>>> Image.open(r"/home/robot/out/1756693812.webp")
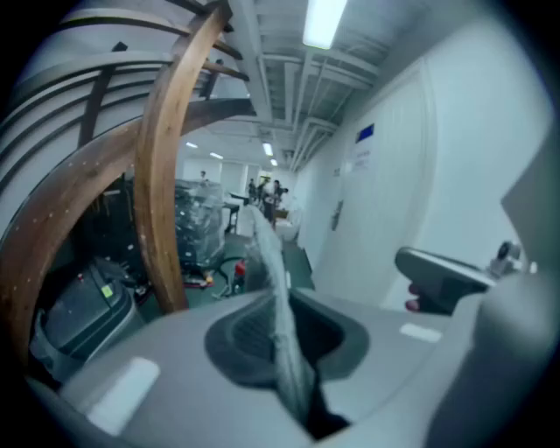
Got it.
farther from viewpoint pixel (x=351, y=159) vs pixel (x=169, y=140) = pixel (x=351, y=159)
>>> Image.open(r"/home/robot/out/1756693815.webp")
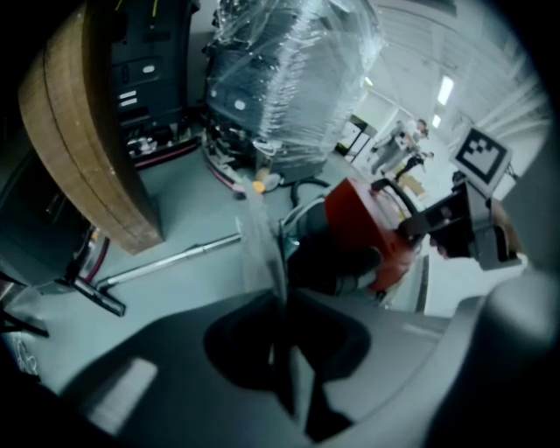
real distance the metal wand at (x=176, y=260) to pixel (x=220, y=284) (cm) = 18.3
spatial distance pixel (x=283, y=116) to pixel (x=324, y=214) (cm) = 41.3
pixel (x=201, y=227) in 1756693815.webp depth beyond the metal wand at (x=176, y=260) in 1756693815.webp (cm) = 10.8
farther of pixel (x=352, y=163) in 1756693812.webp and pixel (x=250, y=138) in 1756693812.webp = pixel (x=250, y=138) in 1756693812.webp
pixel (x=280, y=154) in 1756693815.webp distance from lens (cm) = 53.6
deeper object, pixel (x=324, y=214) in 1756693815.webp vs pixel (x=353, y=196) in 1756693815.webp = pixel (x=324, y=214) in 1756693815.webp
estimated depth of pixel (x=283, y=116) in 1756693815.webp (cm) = 39.1
